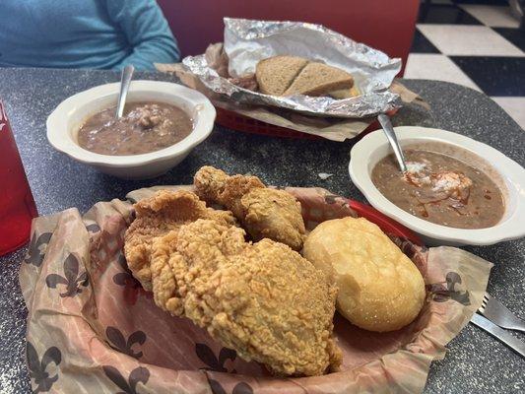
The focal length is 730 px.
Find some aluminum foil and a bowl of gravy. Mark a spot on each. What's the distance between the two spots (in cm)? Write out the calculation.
Aluminum foil: at (302, 45), depth ~ 94.9 cm
Bowl of gravy: at (134, 132), depth ~ 72.7 cm
Difference across the image ~ 22.4 cm
Depth difference = 94.9 - 72.7 = 22.2 cm
Total distance = sqrt(difference across the image**2 + depth difference**2) = sqrt(22.4**2 + 22.2**2) = 31.5 cm
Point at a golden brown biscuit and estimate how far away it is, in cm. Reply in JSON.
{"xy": [366, 274], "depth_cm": 56.3}
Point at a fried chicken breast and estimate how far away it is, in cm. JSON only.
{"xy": [248, 296], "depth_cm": 50.0}
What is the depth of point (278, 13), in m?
1.06
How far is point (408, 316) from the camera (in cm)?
55.9
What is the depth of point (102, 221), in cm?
58.7
